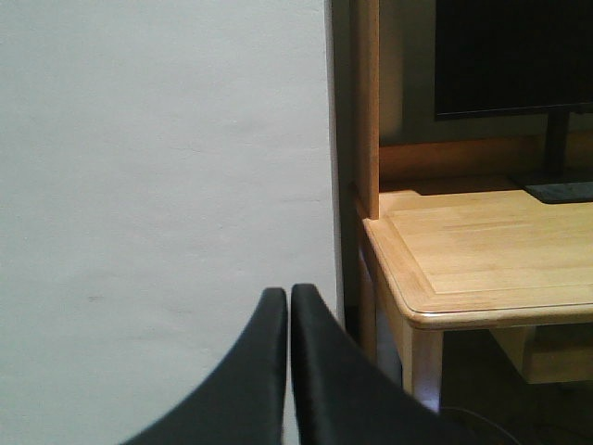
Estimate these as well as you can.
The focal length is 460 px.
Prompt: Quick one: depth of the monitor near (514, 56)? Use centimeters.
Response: Maybe 75.1 cm.

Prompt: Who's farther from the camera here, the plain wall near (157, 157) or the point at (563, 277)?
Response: The plain wall near (157, 157) is further.

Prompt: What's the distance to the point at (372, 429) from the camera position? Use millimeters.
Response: Somewhere near 61 mm.

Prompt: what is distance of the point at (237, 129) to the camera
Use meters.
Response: 0.771 m from the camera.

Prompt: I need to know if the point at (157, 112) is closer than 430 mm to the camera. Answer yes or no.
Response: No

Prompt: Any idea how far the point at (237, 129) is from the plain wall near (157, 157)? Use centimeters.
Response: It comes to 14.6 cm.

